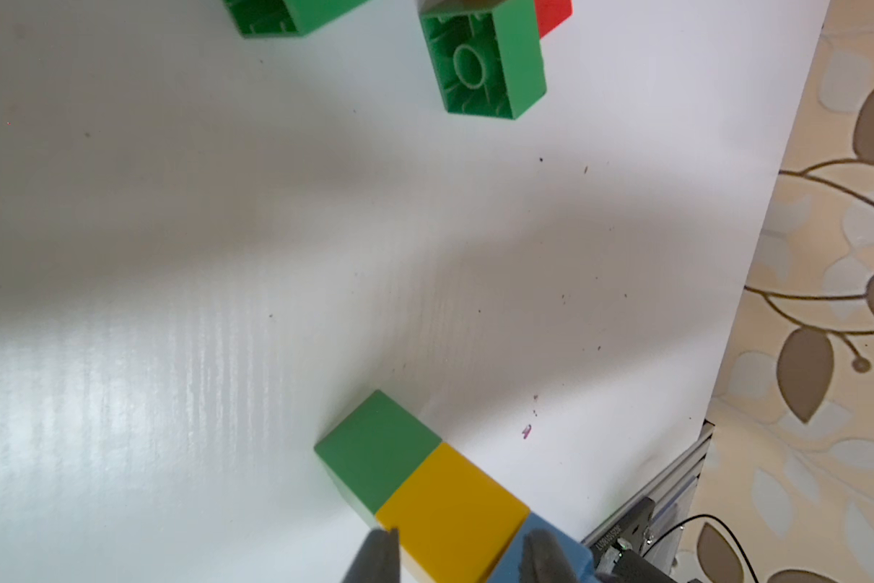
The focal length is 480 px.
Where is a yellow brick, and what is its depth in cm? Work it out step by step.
Position in the image: (452, 509)
Endpoints: (397, 490), (493, 566)
Size in pixels = √((493 - 397)² + (566 - 490)²) = 122 px
True size ≈ 3.6 cm
Distance from the camera = focal length · true size / size in pixels = 480 · 3.6 / 122 = 14.2 cm
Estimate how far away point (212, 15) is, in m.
0.114
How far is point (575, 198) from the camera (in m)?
0.248
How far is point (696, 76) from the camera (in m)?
0.313
